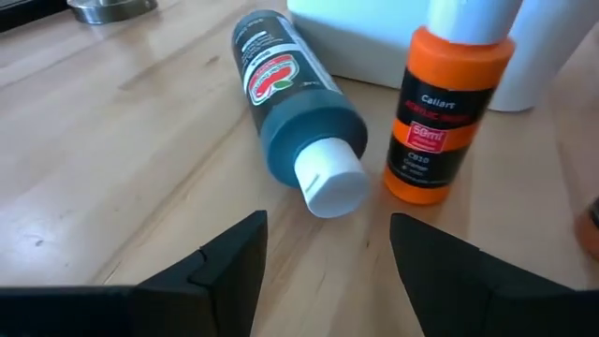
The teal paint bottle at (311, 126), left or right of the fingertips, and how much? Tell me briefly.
Estimate: 7 millimeters to the left.
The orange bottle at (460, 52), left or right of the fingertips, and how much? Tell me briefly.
Estimate: 41 millimeters to the right.
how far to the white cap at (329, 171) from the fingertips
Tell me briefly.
Estimated at 19 millimeters.
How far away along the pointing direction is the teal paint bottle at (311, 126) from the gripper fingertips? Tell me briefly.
Looks like 26 millimeters.
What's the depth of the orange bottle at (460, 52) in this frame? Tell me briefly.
I'd say 97 millimeters.
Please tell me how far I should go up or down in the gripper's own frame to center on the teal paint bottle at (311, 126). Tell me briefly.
Move 30 millimeters up.
